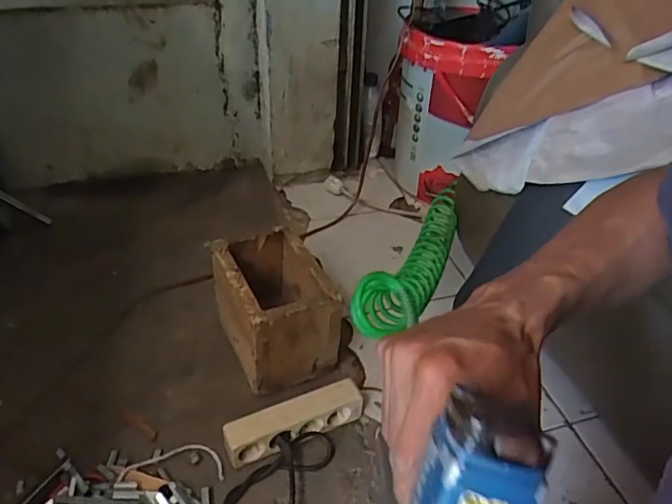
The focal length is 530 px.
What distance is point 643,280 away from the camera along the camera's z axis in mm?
388

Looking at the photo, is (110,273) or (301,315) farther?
(110,273)

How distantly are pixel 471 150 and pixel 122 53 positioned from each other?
0.705m

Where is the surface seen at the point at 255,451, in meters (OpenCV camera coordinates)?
(-0.111, 0.273, 0.728)

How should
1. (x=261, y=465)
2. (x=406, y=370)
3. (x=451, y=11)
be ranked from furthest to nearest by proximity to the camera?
(x=451, y=11) > (x=261, y=465) > (x=406, y=370)

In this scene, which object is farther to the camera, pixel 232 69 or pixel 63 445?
pixel 232 69

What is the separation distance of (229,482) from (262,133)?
31.06 inches

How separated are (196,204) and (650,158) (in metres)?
0.881

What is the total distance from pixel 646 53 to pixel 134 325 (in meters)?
0.874

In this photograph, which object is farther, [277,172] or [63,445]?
[277,172]

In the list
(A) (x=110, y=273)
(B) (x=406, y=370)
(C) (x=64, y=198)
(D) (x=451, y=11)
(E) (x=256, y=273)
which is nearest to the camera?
(B) (x=406, y=370)

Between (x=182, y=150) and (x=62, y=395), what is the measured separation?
609 millimetres

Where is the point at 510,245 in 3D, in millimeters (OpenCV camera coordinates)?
(236, -8, 719)

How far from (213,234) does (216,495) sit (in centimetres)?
57.2

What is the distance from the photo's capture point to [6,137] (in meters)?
1.089

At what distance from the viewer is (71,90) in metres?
1.073

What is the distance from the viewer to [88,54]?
1.030 m

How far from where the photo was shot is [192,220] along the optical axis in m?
1.139

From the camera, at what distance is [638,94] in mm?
644

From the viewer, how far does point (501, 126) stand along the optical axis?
0.750 meters

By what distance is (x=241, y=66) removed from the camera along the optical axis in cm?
112.7

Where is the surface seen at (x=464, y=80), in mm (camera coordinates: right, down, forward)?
(251, -337, 1042)

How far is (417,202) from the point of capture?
4.127 ft
